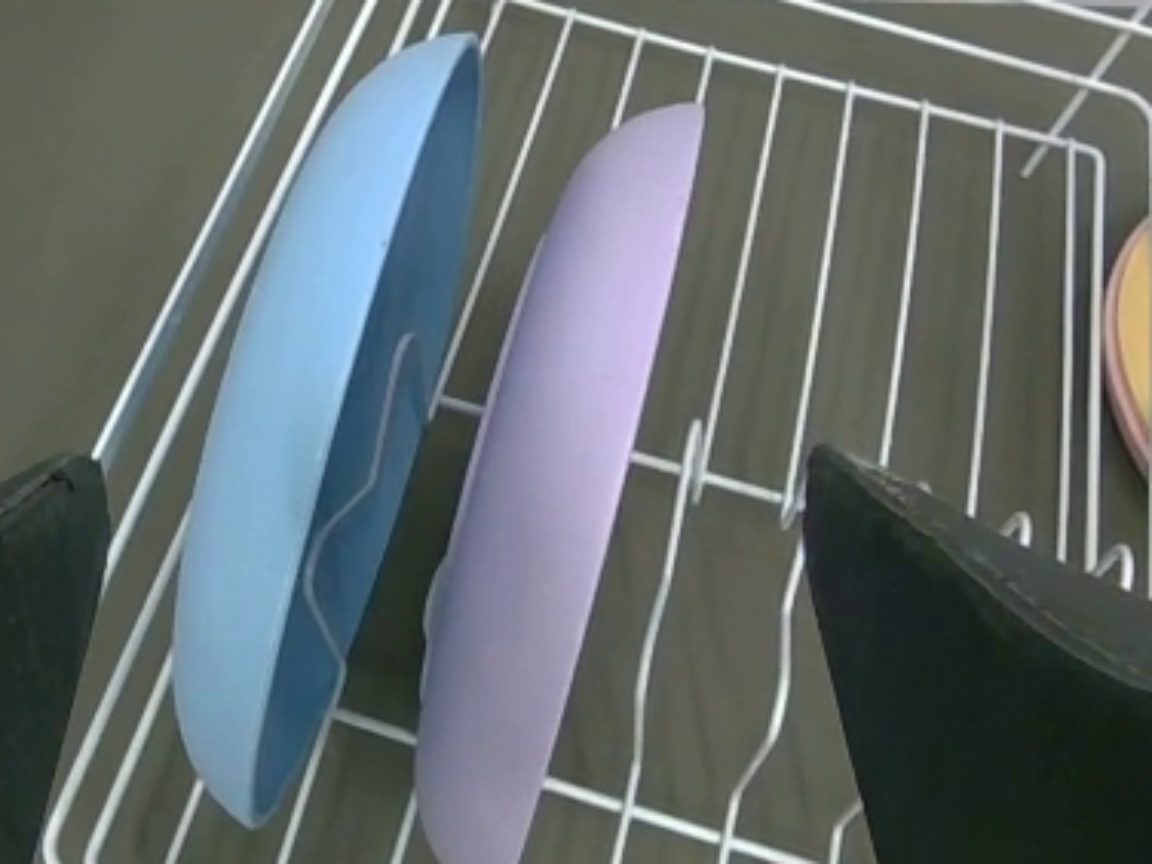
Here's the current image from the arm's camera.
### Which of the image's two halves, left or right, should you print if you want the outer plate at <317, 415> in the print?
left

### Facing the same way as the lens, would the outer plate at <317, 415> be off to your left or right?
left

